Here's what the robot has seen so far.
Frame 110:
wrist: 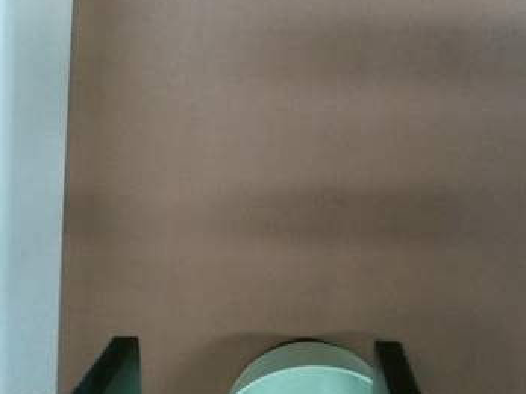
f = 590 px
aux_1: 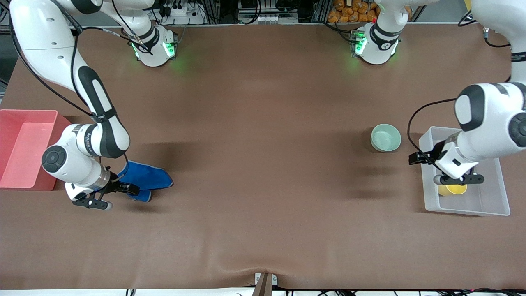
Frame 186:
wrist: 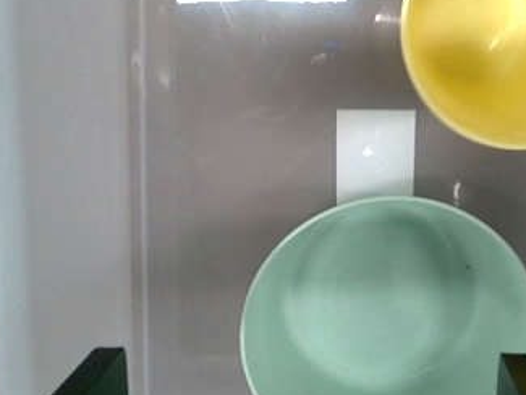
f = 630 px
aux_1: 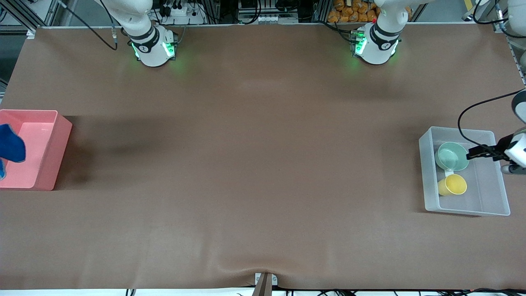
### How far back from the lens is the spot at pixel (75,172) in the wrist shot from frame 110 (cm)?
33.0 cm

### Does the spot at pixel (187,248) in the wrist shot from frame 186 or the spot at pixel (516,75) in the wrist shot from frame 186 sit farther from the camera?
The spot at pixel (187,248) in the wrist shot from frame 186

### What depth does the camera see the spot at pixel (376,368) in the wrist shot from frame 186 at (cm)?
30.7 cm

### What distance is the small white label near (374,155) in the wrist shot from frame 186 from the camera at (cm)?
28.1 cm

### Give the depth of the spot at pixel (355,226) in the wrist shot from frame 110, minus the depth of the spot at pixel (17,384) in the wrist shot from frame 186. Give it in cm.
10.9 cm

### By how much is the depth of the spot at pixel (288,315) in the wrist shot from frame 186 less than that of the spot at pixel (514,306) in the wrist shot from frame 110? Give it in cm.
4.9 cm

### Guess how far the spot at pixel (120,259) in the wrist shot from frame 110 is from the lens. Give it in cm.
34.5 cm

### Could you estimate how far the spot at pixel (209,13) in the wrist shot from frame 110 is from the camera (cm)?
30.4 cm

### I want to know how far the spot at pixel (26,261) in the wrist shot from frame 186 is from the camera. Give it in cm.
22.5 cm

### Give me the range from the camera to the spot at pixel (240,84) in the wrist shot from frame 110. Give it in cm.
31.4 cm

